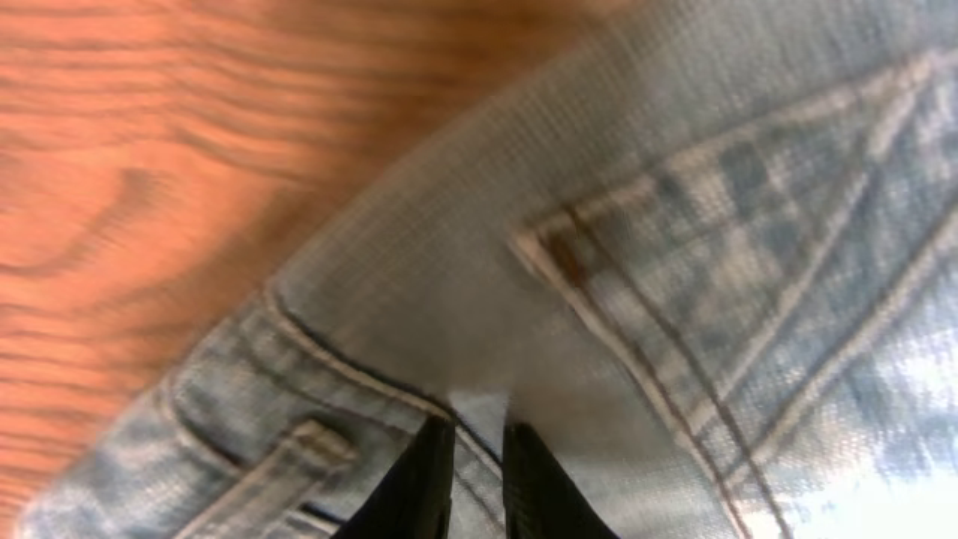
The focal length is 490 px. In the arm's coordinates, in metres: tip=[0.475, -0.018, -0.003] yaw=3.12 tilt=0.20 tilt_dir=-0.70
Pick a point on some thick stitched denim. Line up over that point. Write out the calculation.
Thick stitched denim: pixel (644, 268)
Going straight down, the gripper lands at: (479, 429)
Gap right in the image ≈ 0.028 m
Gap up in the image ≈ 0.037 m
Image right, in the arm's axes = (cos(yaw), sin(yaw)) = (cos(3.12), sin(3.12)) = (-1.000, 0.022)
Image up, in the arm's axes = (-sin(yaw), cos(yaw)) = (-0.022, -1.000)
Move = gap right * image right + gap up * image up = 0.028 * (-1.000, 0.022) + 0.037 * (-0.022, -1.000) = (-0.029, -0.036) m
New position = tip + move = (0.475, -0.018) + (-0.029, -0.036) = (0.446, -0.054) m
Distance to move = sqrt((-0.029)^2 + (-0.036)^2) = 0.046 m
Already lined up (within 0.02 m)? 0.046 >= 0.02, so no
